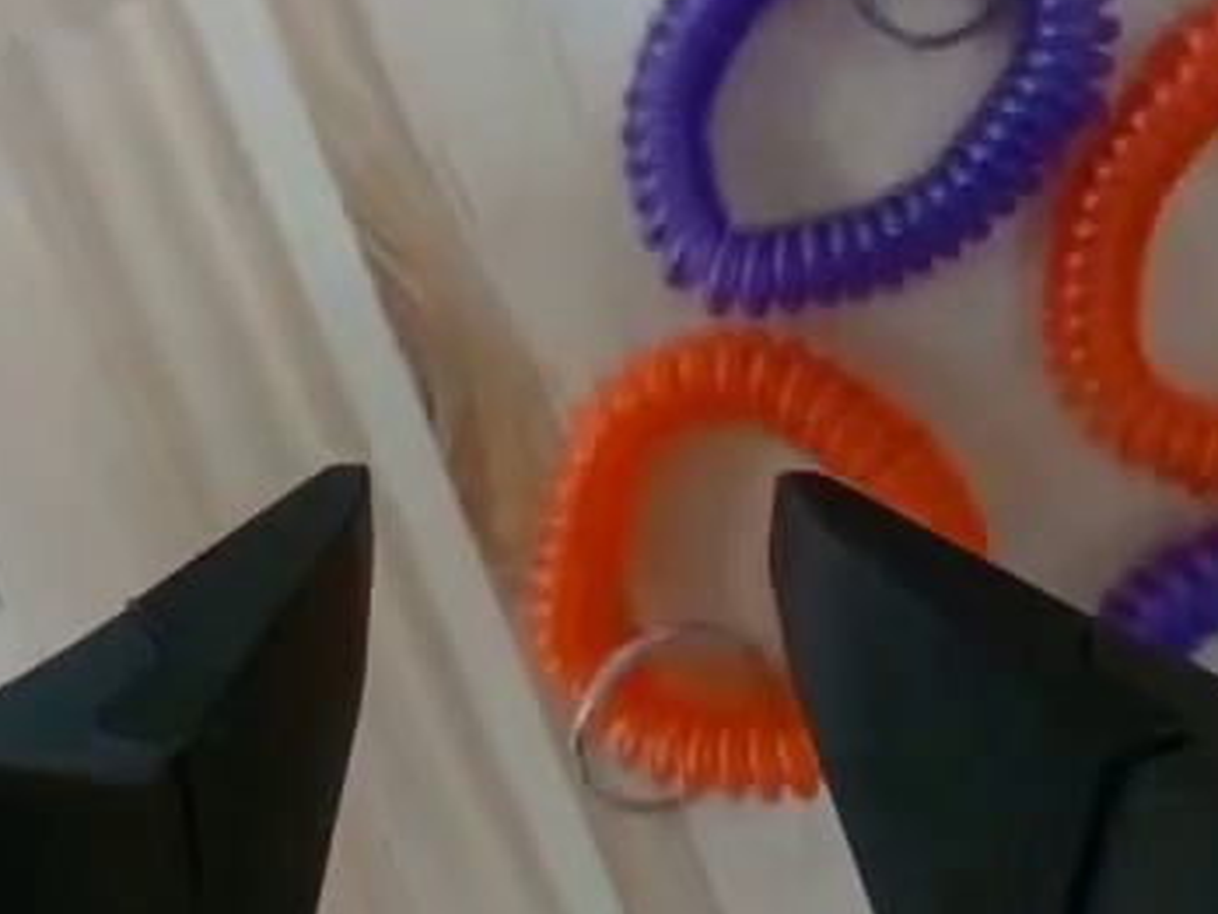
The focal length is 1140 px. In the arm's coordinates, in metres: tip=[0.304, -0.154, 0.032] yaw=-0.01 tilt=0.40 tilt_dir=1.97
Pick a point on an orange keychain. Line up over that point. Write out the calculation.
Orange keychain: at (729, 551)
Where the gripper would land: (614, 499)
Gap right in the picture ≈ 0.014 m
Gap up in the picture ≈ -0.006 m
Picture right, in the arm's axes = (cos(yaw), sin(yaw)) = (cos(-0.01), sin(-0.01)) = (1.000, -0.010)
Picture up, in the arm's axes = (-sin(yaw), cos(yaw)) = (0.010, 1.000)
Move = gap right × picture right + gap up × picture up = 0.014 × (1.000, -0.010) + (-0.006) × (0.010, 1.000) = (0.014, -0.006) m
New position = tip + move = (0.304, -0.154) + (0.014, -0.006) = (0.318, -0.160) m
Length of the move = √(0.014² + (-0.006)²) = 0.015 m
Already lined up (within 0.02 m)? 0.015 < 0.02, so yes
